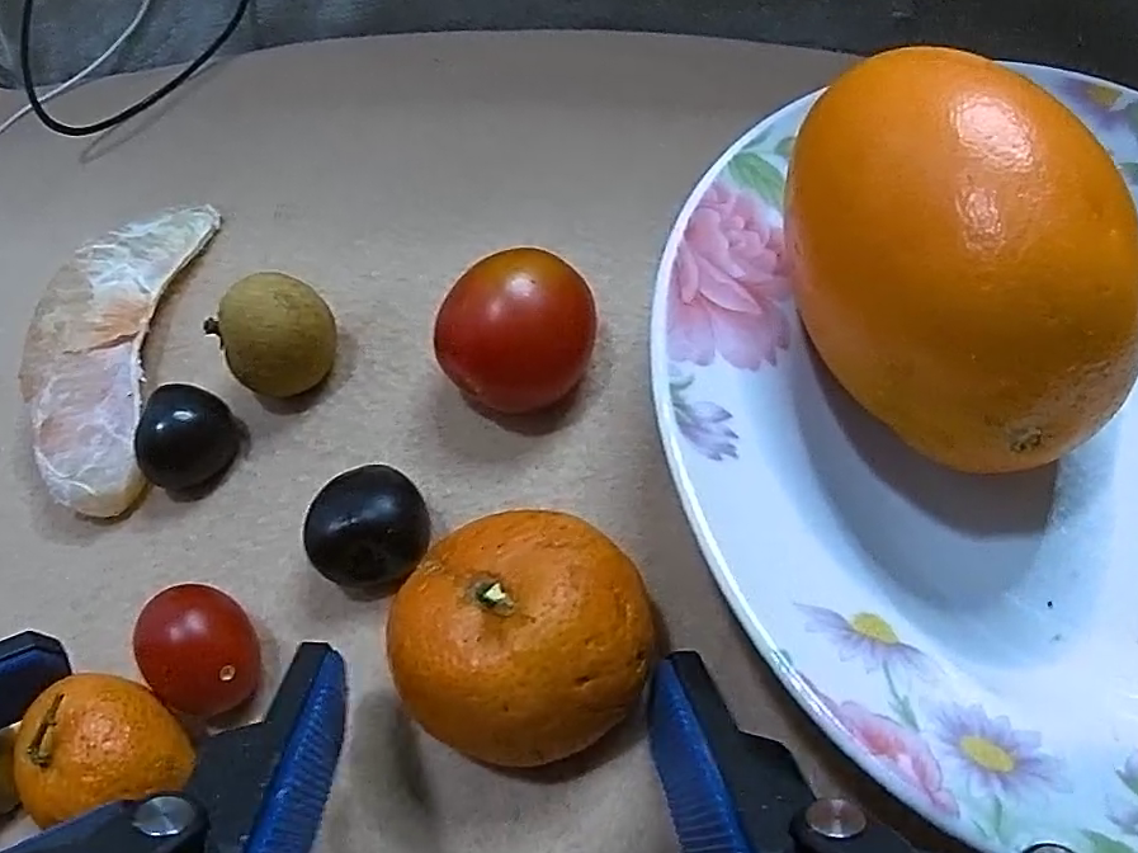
[request] Is the red tomato seen at x=516, y=323 too wide to go between the gripper's fingers at their full opening of 6 centimetres? (Y/N)
[reply] N.
[request] For the large orange seen at x=967, y=249 to reach the location of the peeled citrus segment seen at x=79, y=368, what distances along the camera's left/right, up/down and forward/back are needed? In cm, please.
[reply] left by 16.8, then down by 0.4, then forward by 9.1
[request] In the photo, is the flowered white plate seen at x=1058, y=655 right or left of the peeled citrus segment?
[reply] right
[request] which direction in depth does the peeled citrus segment travel to get to the flowered white plate seen at x=1058, y=655: farther from the camera or closer to it?
[reply] closer
[request] To reach the red tomato seen at x=516, y=323, which way would the flowered white plate seen at x=1058, y=655 need to slide across the image, right or left?
[reply] left
[request] In the frame, which way do you look from the flowered white plate seen at x=1058, y=655 to find the large orange seen at x=967, y=249: down or up?
[reply] up
[request] In image coordinates, must the red tomato seen at x=516, y=323 move up or down to reach the flowered white plate seen at x=1058, y=655?
[reply] down
